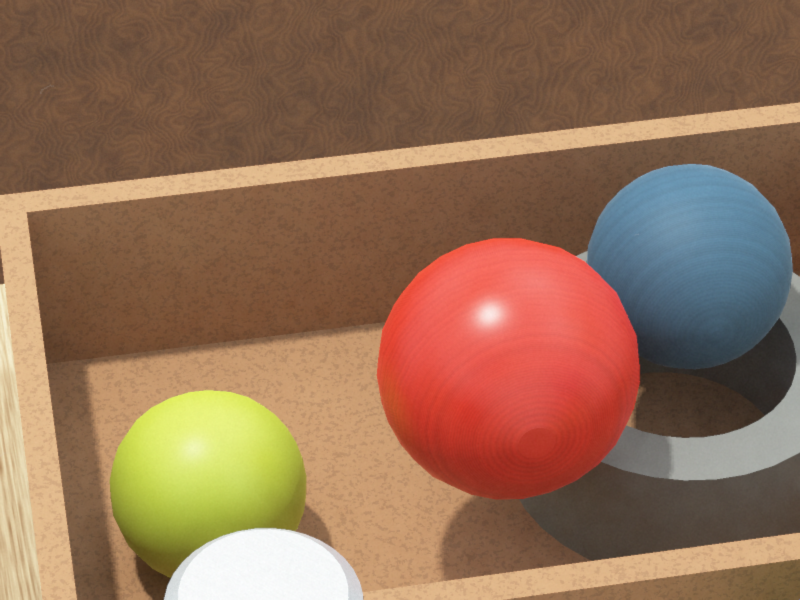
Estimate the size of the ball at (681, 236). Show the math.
Physical span ≈ 6.5 cm
Edges: (646, 174), (745, 351)
Span in the image = sqrt((745 - 646)^2 + (351 - 174)^2) = 203 px
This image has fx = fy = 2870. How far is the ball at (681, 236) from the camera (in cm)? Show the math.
Depth = focal length * physical span / span in the image = 2870 * 6.5 / 203 = 91.9 cm
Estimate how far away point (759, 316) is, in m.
0.913
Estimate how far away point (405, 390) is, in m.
0.860
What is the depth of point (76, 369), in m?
1.001
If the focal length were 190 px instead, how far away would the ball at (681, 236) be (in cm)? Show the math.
Depth = focal length * physical span / span in the image = 190 * 6.5 / 203 = 6.1 cm
